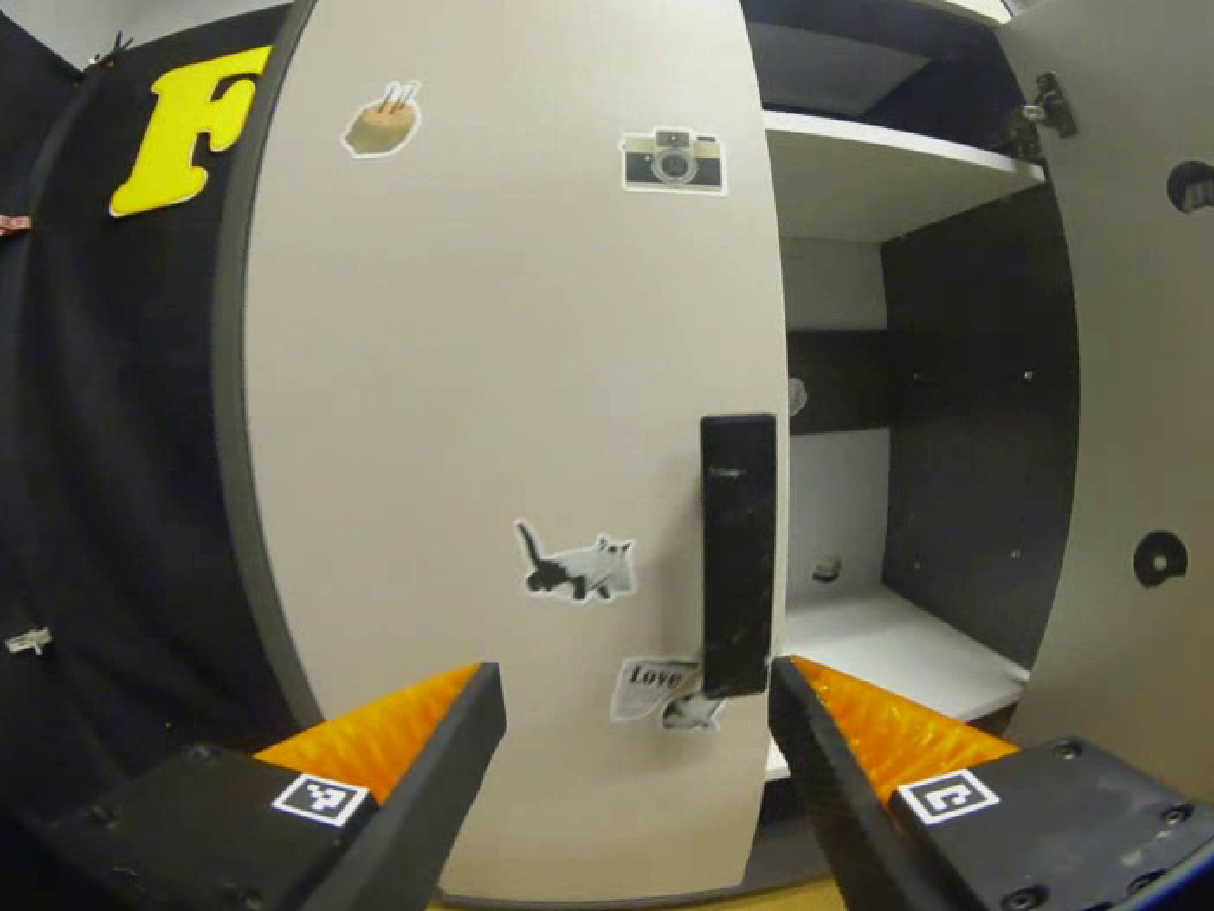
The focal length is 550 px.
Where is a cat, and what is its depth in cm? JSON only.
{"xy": [594, 572], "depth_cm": 24.0}
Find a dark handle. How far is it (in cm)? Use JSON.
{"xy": [733, 433], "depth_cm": 20.6}
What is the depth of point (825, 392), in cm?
59.3
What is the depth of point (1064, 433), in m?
0.316
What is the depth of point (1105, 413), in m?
0.261
